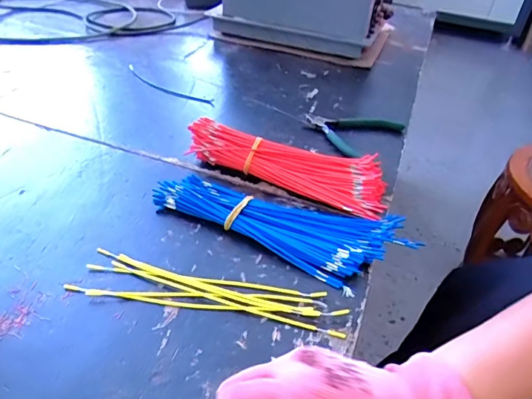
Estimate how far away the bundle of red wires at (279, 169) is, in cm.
55.5
